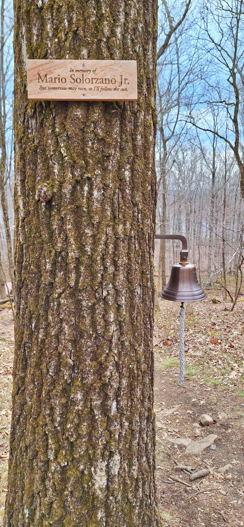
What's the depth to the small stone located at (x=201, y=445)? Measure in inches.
86.3 inches

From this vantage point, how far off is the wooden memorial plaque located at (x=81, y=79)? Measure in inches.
42.9 inches

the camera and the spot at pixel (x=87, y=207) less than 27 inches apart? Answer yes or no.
No

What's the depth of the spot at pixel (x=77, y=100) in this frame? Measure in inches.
43.1 inches

